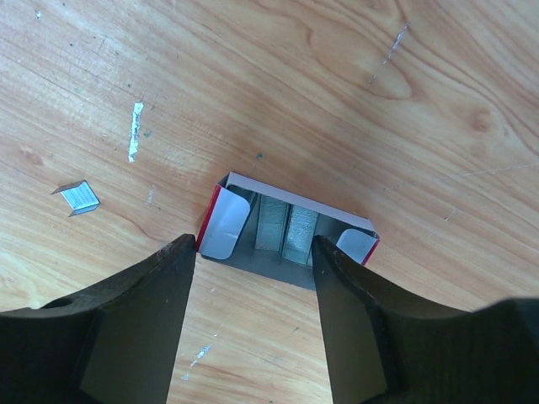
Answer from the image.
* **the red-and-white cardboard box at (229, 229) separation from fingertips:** 1.7 cm
